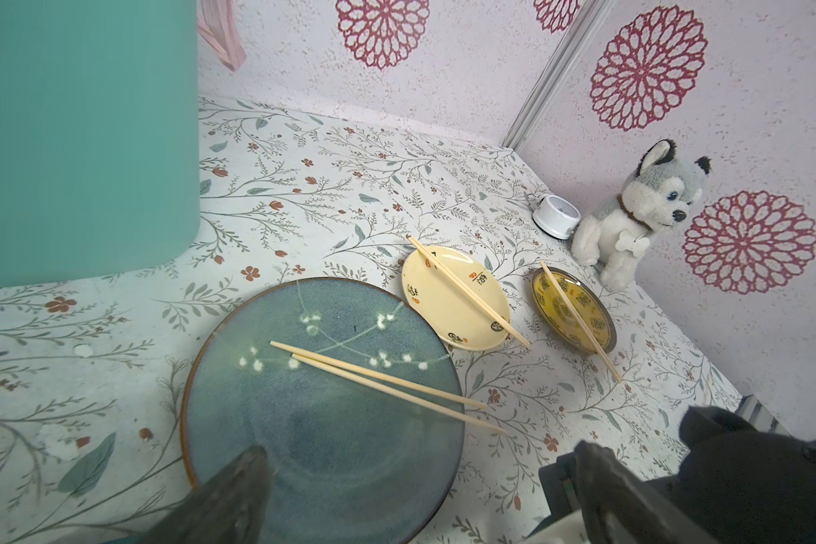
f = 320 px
### Along the approach direction, how far must the gripper still advance to reach the blue plate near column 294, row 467?
7.6cm from the fingertips.

### I'm trying to aim at the blue plate — tell me the sideways and up/down shift.
Correction is 9.3cm to the left and 11.5cm down.

